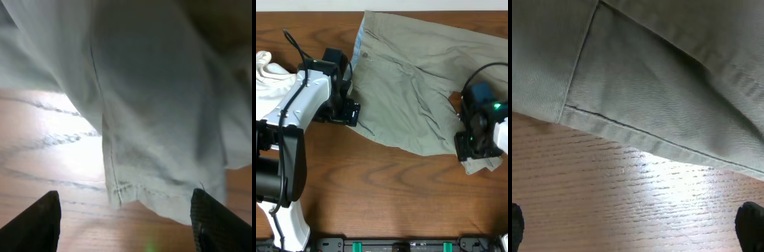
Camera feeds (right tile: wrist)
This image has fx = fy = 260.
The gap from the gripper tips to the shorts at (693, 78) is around 0.062 m.
